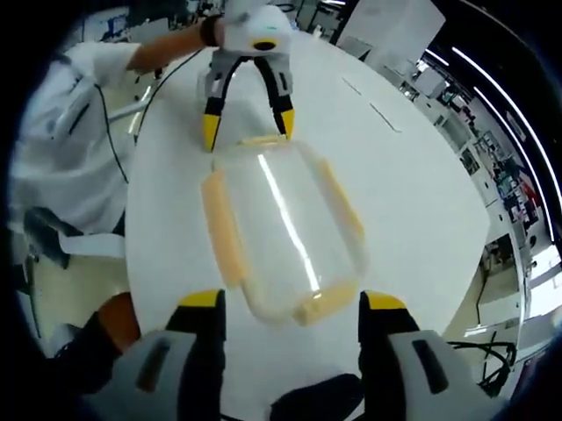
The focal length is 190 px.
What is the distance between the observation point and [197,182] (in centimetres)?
18.8

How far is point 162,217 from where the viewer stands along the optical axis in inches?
6.28

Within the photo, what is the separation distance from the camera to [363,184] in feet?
0.86

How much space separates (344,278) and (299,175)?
13.5 centimetres

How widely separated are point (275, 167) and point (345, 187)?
0.10 metres

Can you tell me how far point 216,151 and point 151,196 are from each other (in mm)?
100

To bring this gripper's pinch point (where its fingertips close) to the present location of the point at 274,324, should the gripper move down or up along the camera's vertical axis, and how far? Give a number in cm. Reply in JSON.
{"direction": "down", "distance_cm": 4.6}

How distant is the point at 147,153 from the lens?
18.4 centimetres

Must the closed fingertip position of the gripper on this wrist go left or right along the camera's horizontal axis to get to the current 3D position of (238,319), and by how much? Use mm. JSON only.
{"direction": "left", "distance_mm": 58}

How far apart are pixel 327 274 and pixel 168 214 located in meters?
0.18

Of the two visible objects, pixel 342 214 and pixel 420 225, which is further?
pixel 420 225

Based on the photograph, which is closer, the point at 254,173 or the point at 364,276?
the point at 364,276

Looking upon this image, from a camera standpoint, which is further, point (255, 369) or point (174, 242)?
point (174, 242)

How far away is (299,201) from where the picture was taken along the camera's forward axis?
21.4 centimetres

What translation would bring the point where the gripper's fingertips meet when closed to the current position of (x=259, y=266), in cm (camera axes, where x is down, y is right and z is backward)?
(-0.5, -4.1, -4.1)

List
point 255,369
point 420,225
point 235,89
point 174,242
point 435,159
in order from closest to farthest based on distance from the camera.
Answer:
1. point 255,369
2. point 174,242
3. point 420,225
4. point 235,89
5. point 435,159

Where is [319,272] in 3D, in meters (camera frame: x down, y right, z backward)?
(0.060, 0.029, -0.181)

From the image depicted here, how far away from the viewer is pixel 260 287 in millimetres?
159

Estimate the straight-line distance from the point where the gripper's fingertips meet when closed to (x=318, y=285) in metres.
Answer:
0.05

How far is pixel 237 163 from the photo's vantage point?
0.703 feet

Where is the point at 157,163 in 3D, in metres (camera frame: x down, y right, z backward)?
(-0.063, -0.168, -0.183)

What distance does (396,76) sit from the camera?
1843 millimetres

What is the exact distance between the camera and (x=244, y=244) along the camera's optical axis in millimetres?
174

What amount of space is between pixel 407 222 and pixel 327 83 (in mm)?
436

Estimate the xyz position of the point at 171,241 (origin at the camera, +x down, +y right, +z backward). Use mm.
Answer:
(28, -117, -153)

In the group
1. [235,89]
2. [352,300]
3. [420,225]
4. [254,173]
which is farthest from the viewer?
[235,89]

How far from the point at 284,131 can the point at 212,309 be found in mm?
229
